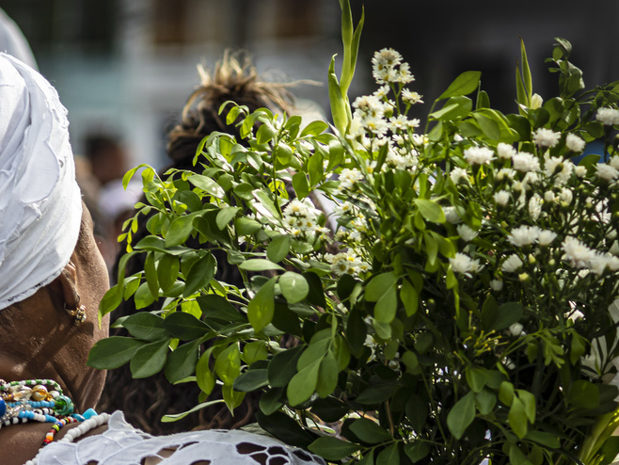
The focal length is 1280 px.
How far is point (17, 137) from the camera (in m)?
0.932
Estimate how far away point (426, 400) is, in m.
0.810
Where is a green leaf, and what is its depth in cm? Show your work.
Position in the image: (189, 410)
Edges: (161, 421), (222, 399)
Size in pixels = sqrt((222 - 161)**2 + (421 - 399)**2) = 65 px
True size ~ 4.7 cm
Depth = focal length * true size / size in pixels = 1280 * 4.7 / 65 = 92.6 cm
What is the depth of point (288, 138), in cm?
84.8
